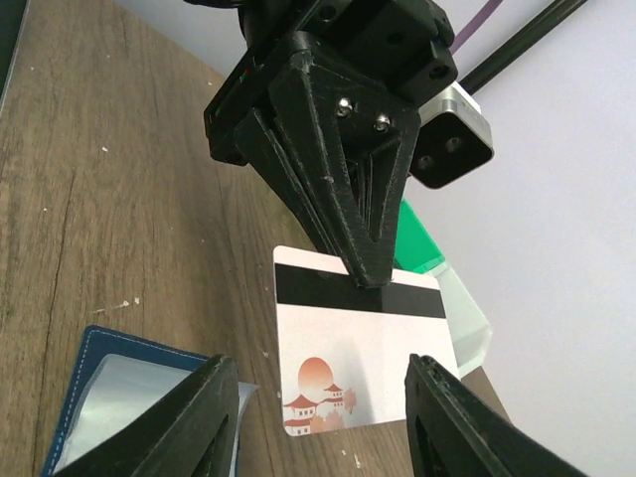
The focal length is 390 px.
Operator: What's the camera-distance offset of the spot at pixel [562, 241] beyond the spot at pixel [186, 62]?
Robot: 4.6 in
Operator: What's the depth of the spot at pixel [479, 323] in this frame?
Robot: 22.1 in
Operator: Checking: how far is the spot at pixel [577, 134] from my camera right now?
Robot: 26.0 in
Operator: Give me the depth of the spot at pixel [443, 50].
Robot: 5.9 in
